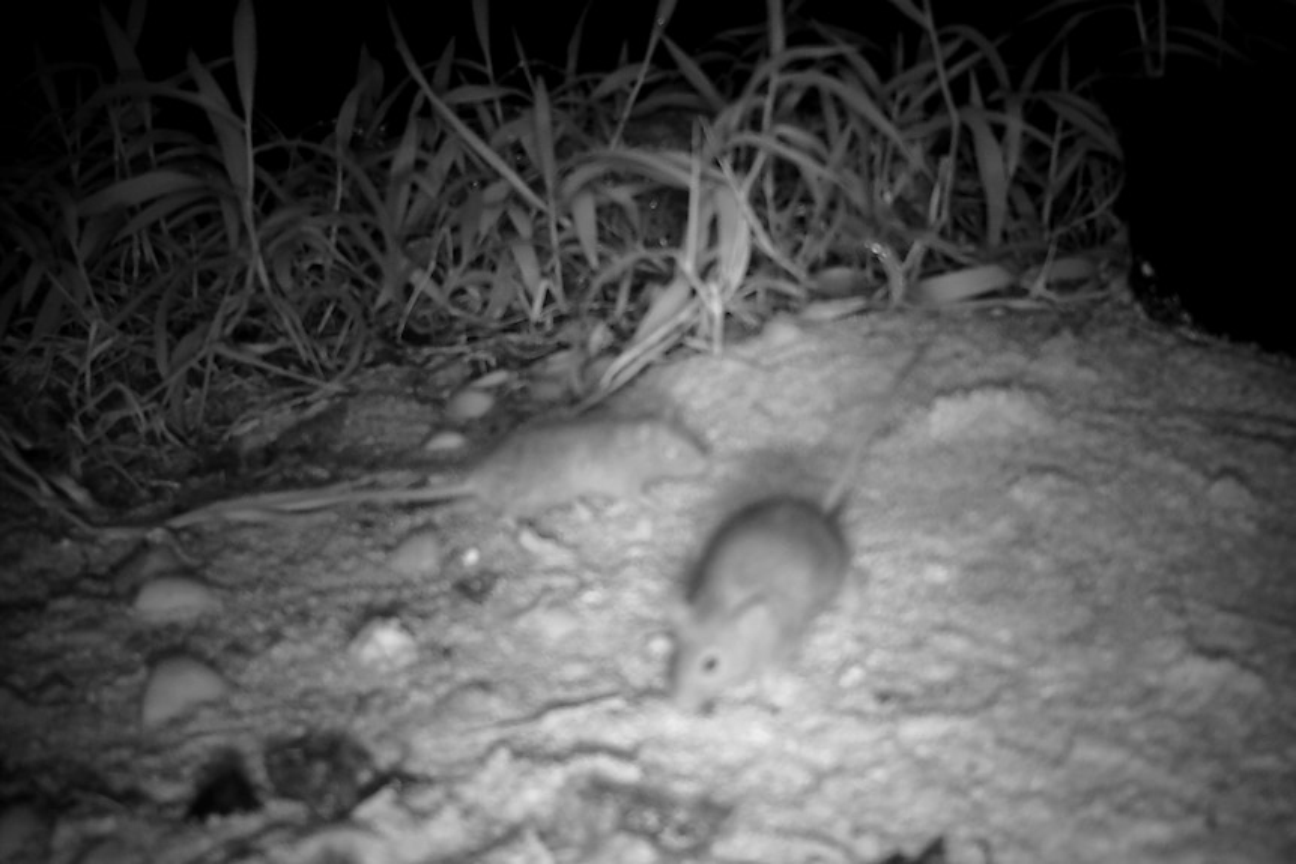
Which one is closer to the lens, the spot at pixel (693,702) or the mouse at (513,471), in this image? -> The spot at pixel (693,702) is in front.
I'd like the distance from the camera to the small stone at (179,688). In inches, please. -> I'd estimate 15.2 inches.
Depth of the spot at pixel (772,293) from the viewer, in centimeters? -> Estimated at 50.7 centimeters.
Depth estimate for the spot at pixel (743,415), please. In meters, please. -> The spot at pixel (743,415) sits about 0.444 meters away.
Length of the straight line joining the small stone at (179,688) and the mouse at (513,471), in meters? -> Straight line: 0.118 meters.
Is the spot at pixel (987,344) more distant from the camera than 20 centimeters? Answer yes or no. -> yes
